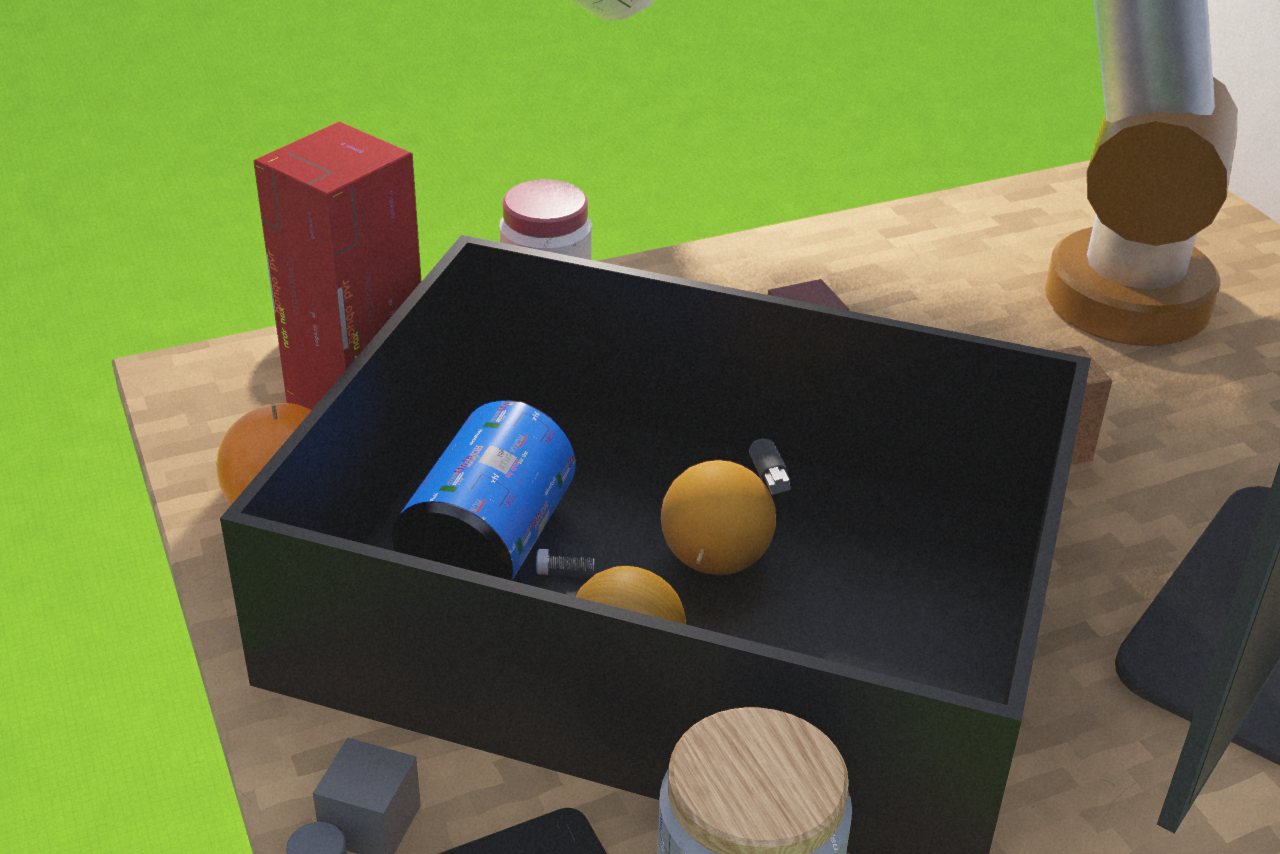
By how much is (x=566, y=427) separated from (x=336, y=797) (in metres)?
0.358

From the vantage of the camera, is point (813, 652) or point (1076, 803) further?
point (813, 652)

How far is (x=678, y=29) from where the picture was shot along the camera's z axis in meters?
3.639

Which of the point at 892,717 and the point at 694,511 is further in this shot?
the point at 694,511

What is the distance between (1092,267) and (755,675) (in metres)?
0.569

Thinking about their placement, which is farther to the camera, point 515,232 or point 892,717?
point 515,232

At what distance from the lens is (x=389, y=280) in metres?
0.989

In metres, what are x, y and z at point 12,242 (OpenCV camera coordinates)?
(-1.116, -0.328, 2.823)

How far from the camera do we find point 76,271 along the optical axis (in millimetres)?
2751

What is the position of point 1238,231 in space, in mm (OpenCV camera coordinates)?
(487, -159, 1293)

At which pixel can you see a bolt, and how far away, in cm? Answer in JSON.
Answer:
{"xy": [559, 563], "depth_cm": 93.5}

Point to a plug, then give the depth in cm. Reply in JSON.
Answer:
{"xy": [770, 465], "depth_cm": 92.7}

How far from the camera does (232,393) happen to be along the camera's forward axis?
1.083m

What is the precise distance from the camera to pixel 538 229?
1046mm

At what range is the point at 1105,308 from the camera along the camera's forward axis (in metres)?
1.144

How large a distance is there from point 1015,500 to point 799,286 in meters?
0.233

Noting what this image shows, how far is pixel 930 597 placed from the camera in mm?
933

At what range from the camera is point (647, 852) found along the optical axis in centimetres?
78.6

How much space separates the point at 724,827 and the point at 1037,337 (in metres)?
0.608
